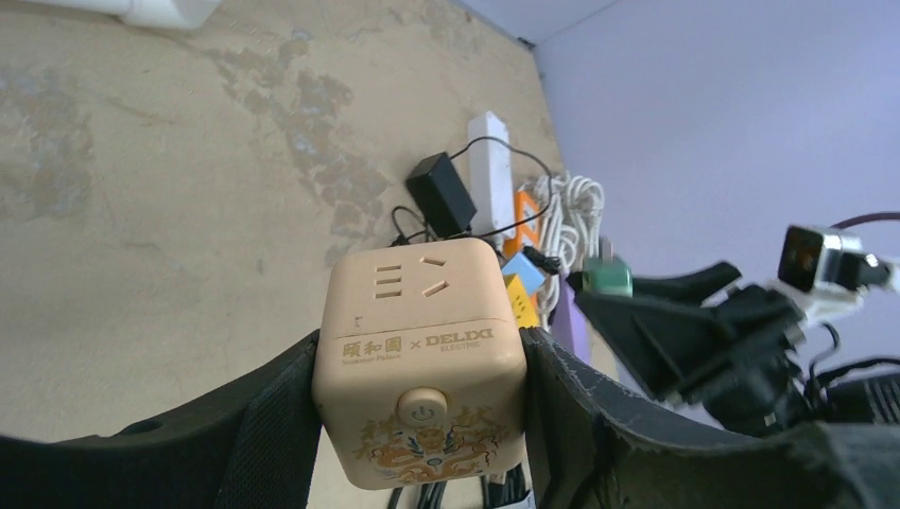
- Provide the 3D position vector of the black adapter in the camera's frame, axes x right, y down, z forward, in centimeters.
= [-1.4, -5.7, 43.4]
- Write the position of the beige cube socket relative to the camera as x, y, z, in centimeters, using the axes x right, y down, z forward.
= [-0.9, 2.5, 11.6]
